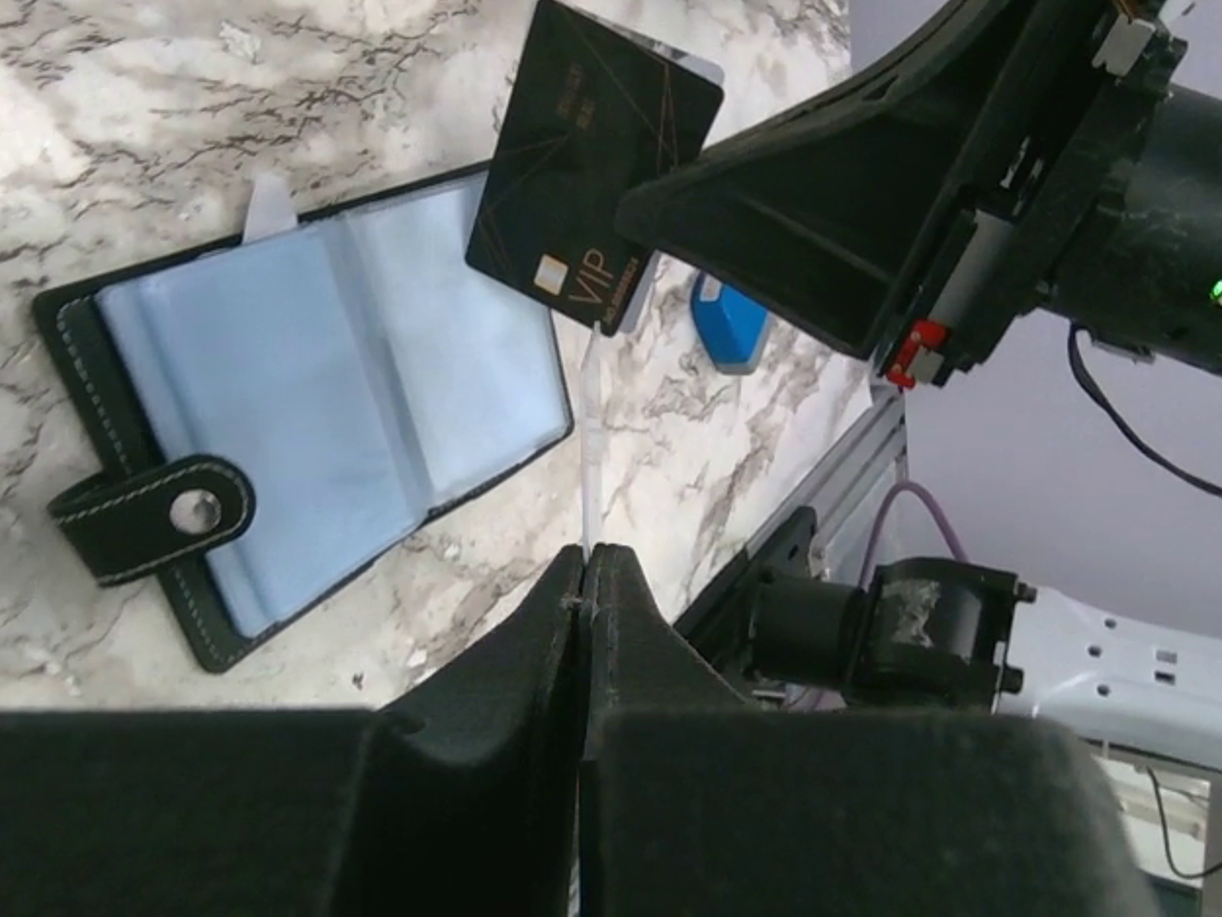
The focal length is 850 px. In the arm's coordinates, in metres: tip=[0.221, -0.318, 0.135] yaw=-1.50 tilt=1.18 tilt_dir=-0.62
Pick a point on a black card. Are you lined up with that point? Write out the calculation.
Black card: at (609, 116)
Where the gripper would land, going straight down: (190, 509)
Offset right in the picture ≈ 0.072 m
Offset up in the picture ≈ 0.103 m
Picture right, in the arm's axes = (cos(yaw), sin(yaw)) = (cos(-1.50), sin(-1.50)) = (0.071, -0.997)
Picture up, in the arm's axes = (-sin(yaw), cos(yaw)) = (0.997, 0.071)
Move = offset right × picture right + offset up × picture up = 0.072 × (0.071, -0.997) + 0.103 × (0.997, 0.071) = (0.108, -0.064) m
Goal = tip + move = (0.221, -0.318) + (0.108, -0.064) = (0.329, -0.382) m
Distance to move = √(0.108² + (-0.064)²) = 0.126 m
Lined up (within 0.02 m)? 0.126 ≥ 0.02, so no
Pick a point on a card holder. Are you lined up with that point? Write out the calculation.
Card holder: at (159, 517)
Where the gripper would land, going straight down: (190, 509)
Offset right in the picture ≈ -0.023 m
Offset up in the picture ≈ 0.004 m
Picture right, in the arm's axes = (cos(yaw), sin(yaw)) = (cos(-1.50), sin(-1.50)) = (0.071, -0.997)
Picture up, in the arm's axes = (-sin(yaw), cos(yaw)) = (0.997, 0.071)
Move = offset right × picture right + offset up × picture up = -0.023 × (0.071, -0.997) + 0.004 × (0.997, 0.071) = (0.002, 0.023) m
Goal = tip + move = (0.221, -0.318) + (0.002, 0.023) = (0.223, -0.295) m
Distance to move = √(0.002² + 0.023²) = 0.023 m
Lined up (within 0.02 m)? 0.023 ≥ 0.02, so no
